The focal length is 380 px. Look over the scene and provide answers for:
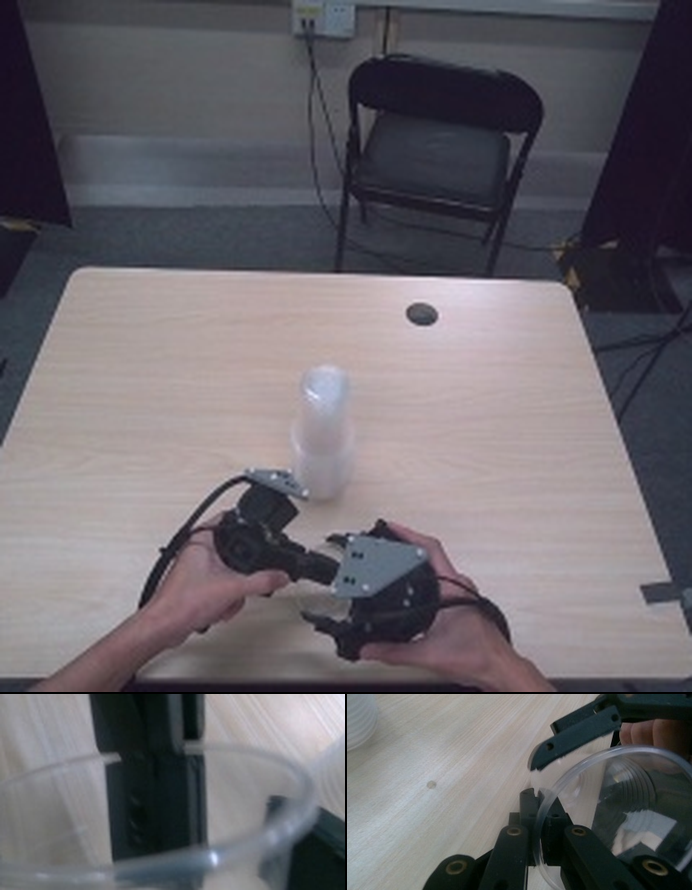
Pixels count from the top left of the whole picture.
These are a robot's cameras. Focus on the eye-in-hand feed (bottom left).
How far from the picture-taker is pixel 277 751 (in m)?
0.241

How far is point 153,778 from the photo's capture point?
0.076 m

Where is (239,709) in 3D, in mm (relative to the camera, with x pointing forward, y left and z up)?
(250, -40, 52)

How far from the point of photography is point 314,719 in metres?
0.270

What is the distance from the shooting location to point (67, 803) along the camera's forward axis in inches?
6.65

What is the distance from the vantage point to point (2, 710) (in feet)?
0.608

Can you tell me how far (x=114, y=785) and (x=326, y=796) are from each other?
0.150 metres

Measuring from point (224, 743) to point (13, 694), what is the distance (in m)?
0.121

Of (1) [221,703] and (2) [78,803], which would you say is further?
(1) [221,703]

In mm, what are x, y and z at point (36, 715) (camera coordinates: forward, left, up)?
(191, 72, 40)

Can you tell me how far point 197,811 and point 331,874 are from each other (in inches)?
1.12

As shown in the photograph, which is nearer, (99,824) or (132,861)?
(132,861)

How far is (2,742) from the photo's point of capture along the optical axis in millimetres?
176

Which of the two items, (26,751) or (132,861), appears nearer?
(132,861)

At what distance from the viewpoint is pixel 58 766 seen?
176 mm

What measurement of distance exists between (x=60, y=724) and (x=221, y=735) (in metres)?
0.094

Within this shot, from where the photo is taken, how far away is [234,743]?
231 millimetres
